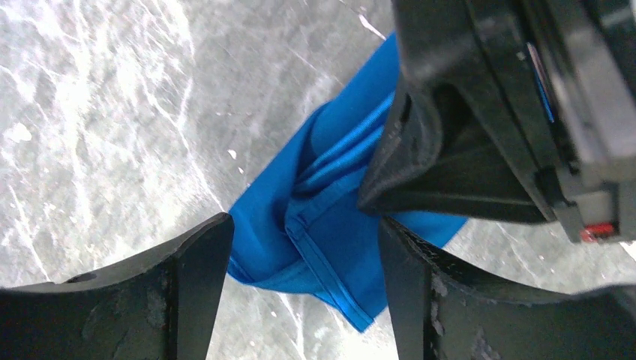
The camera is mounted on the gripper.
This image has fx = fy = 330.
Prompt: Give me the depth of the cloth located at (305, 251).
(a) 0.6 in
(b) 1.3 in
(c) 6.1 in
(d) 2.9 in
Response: c

